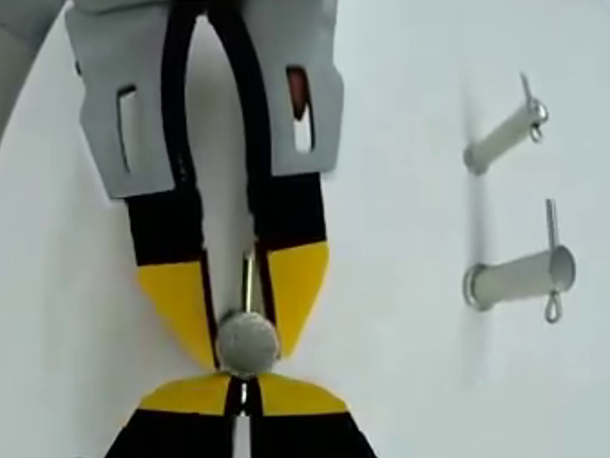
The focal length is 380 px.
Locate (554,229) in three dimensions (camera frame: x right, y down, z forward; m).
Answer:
(0.111, 0.002, 0.143)

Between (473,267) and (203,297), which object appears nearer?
(203,297)

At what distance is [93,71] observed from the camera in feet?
0.306

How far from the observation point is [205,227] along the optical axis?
0.579 ft

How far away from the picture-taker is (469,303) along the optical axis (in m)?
0.191

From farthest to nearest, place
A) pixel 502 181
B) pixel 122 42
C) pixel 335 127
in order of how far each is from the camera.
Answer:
pixel 502 181
pixel 335 127
pixel 122 42

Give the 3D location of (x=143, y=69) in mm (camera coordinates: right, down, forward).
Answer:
(-45, -46, 97)

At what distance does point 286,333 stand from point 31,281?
12.9 cm

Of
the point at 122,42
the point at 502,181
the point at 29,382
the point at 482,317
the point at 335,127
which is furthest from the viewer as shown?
the point at 502,181

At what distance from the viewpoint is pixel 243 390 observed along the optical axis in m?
0.109

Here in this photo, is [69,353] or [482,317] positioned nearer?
[69,353]

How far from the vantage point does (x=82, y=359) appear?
150 millimetres

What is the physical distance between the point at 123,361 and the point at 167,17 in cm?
14.4

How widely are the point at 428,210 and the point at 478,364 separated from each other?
88mm

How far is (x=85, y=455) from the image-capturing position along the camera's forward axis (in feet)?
0.453

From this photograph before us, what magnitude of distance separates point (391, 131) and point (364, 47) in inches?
2.37

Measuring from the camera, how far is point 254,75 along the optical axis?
0.354 ft

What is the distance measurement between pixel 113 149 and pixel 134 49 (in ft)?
0.101

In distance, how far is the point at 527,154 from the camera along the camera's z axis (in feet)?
0.740

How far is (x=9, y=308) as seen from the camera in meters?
0.148

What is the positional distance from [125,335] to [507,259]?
0.680ft

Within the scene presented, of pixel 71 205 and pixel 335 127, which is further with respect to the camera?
pixel 71 205

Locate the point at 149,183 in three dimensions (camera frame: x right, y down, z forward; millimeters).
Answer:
(-46, -13, 107)
